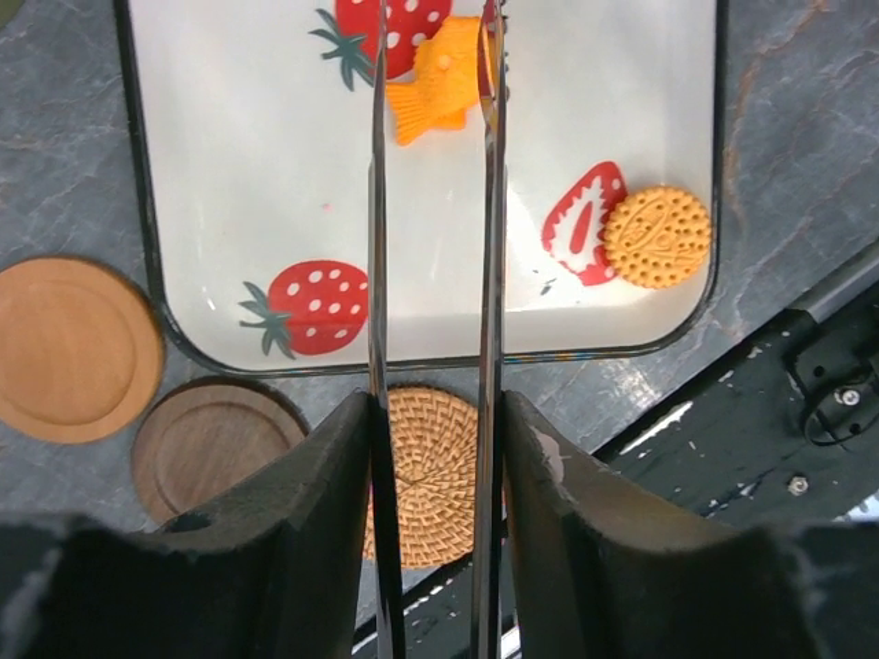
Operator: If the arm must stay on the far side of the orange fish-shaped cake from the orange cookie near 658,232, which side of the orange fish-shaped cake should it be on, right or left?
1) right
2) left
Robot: 2) left
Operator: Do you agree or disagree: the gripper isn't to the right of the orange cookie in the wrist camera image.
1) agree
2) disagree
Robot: 1) agree
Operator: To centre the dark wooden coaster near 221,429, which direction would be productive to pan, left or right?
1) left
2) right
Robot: 1) left
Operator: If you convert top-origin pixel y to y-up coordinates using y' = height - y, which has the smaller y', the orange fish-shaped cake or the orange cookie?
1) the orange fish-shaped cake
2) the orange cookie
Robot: 2) the orange cookie
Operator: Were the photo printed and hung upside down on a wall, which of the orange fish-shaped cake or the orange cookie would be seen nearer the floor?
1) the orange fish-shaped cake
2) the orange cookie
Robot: 1) the orange fish-shaped cake
